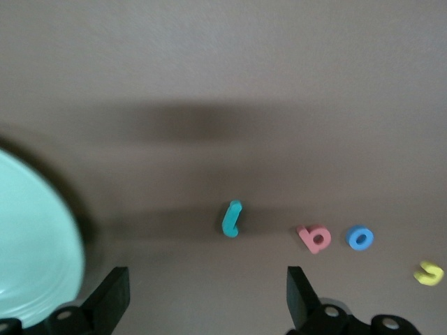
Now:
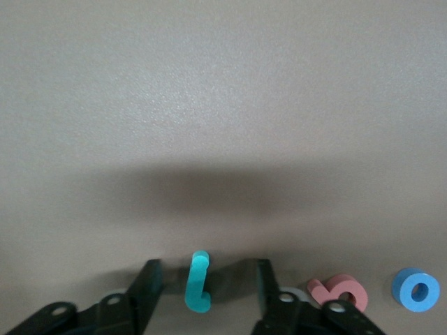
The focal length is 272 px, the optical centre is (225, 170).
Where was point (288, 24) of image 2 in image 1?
[319, 59]
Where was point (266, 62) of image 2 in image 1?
[298, 83]
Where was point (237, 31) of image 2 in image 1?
[283, 59]
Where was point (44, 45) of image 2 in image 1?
[150, 51]
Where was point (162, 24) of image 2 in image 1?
[234, 47]
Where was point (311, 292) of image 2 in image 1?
[298, 232]
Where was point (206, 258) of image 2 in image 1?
[240, 205]
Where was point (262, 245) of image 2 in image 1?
[273, 201]
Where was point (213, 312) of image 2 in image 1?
[235, 238]
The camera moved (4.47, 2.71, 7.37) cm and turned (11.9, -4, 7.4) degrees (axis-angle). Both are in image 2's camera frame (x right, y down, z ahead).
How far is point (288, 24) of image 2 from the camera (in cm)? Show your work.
Match in image 1: (319, 59)
Lens distortion: small
With the camera's turn undone = (319, 59) rotated by (-11.9, 4, -7.4) degrees = (323, 107)
Shift in y = 107 - 24 = 83 px
Pixels from centre = 107 - 170 = -63 px
Depth = (focal length * move down - pixels from centre * move ahead) / shift = (272 * 2.71 - (-63) * 7.37) / 83 = (737.12 - (-464.31)) / 83 = 1201.43 / 83 = 14.5 cm
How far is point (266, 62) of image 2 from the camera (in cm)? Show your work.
Match in image 1: (298, 83)
Lens distortion: small
With the camera's turn undone = (298, 83) rotated by (-11.9, 4, -7.4) degrees = (307, 131)
Shift in y = 131 - 62 = 69 px
Pixels from centre = 131 - 170 = -39 px
Depth = (focal length * move down - pixels from centre * move ahead) / shift = (272 * 2.71 - (-39) * 7.37) / 69 = (737.12 - (-287.43)) / 69 = 1024.55 / 69 = 14.8 cm
